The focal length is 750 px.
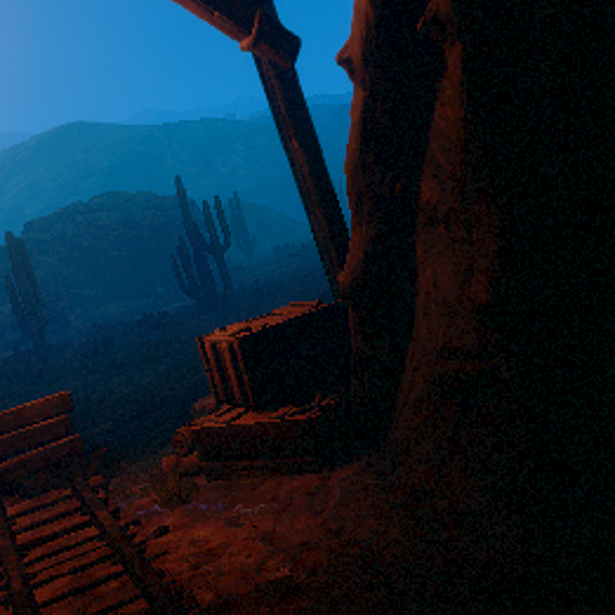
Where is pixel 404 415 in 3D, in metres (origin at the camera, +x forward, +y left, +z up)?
(5.29, -0.66, -0.80)

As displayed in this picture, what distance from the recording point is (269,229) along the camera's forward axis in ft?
172

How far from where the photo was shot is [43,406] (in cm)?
665

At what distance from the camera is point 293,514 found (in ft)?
15.9

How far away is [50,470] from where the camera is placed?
264 inches

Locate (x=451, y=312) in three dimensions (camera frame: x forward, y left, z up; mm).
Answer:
(4796, -869, -77)

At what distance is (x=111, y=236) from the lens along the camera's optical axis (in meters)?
34.6

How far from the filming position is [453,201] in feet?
15.1

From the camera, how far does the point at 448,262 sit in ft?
15.6

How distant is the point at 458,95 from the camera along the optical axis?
3783 mm

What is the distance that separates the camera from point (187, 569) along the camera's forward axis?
173 inches

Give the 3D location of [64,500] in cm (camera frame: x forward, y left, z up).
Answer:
(631, 215, -171)
